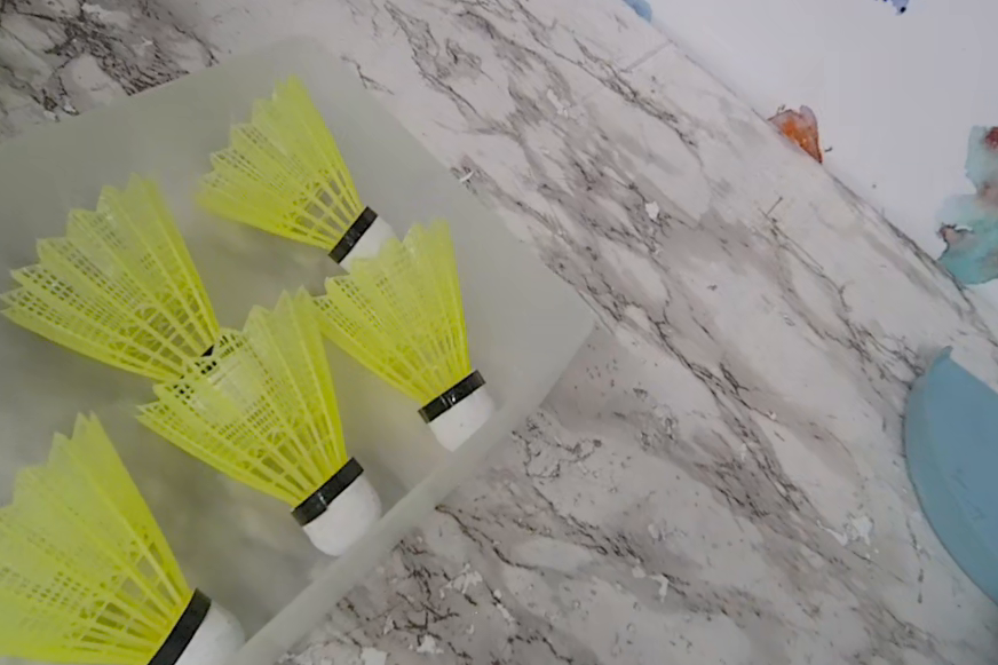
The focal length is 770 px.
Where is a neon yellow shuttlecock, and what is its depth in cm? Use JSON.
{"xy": [254, 417], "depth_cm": 23.2}
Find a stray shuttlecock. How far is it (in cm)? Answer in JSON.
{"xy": [391, 311], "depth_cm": 26.8}
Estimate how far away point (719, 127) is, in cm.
48.1
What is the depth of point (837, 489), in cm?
35.2
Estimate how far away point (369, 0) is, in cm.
43.8
